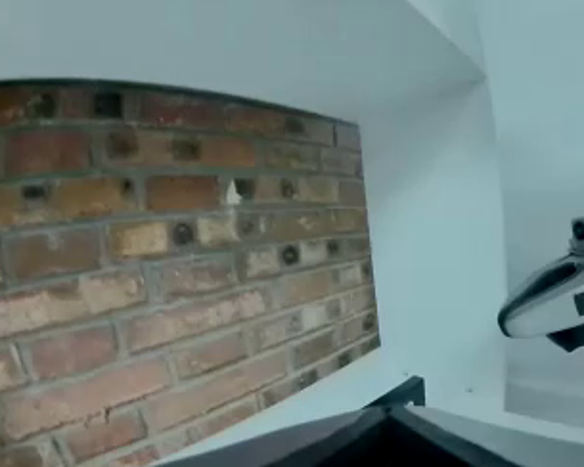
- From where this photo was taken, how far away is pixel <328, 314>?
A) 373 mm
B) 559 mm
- B)
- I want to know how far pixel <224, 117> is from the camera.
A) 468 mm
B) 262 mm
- A)
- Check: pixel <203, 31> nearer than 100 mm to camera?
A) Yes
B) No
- B)
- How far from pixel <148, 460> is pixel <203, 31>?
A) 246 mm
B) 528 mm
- B)
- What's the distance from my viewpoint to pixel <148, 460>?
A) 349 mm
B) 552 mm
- A)
